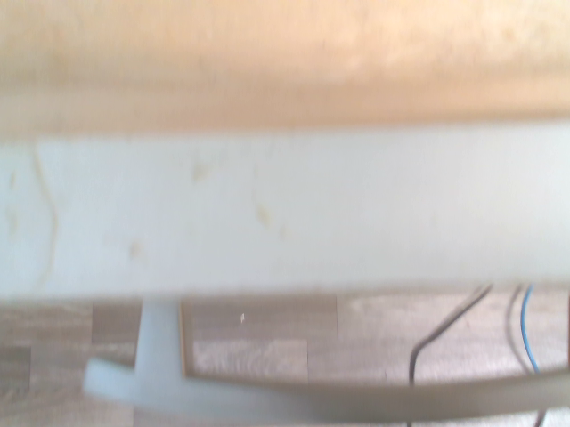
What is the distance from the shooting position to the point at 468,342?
0.875m

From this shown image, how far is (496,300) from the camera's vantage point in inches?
34.81

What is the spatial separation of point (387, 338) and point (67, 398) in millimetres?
521

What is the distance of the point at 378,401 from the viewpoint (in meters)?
0.127

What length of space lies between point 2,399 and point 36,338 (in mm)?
110

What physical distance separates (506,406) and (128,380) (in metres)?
0.087

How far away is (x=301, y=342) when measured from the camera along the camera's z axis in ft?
2.877

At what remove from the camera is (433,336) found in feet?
2.877

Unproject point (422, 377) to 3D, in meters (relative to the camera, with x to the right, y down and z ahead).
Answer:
(0.217, 0.269, 0.867)

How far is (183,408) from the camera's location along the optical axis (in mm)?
121

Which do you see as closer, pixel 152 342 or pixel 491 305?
pixel 152 342

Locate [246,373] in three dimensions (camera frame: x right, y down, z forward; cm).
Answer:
(-6.4, 26.3, 86.8)

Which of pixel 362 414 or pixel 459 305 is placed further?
pixel 459 305

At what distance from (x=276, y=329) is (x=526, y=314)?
405mm

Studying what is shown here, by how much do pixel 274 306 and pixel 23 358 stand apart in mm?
412

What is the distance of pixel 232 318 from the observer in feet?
2.896

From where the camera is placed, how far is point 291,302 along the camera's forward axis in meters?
0.887

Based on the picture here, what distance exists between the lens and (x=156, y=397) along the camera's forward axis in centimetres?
12.1

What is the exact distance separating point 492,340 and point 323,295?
27.9cm

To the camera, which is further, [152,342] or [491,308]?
[491,308]

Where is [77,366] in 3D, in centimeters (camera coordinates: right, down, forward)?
(-33.4, 25.4, 87.4)
